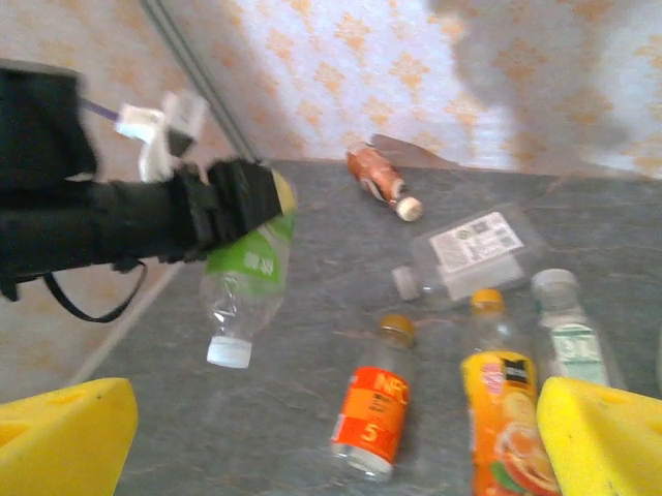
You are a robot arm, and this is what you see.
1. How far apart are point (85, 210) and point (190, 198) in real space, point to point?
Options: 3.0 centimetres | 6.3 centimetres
6.3 centimetres
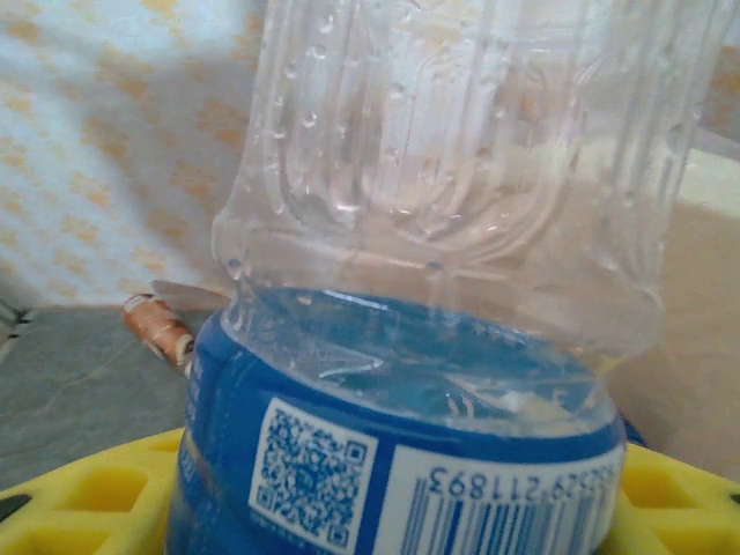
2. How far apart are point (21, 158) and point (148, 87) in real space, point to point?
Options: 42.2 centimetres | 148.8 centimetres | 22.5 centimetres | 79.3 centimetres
22.5 centimetres
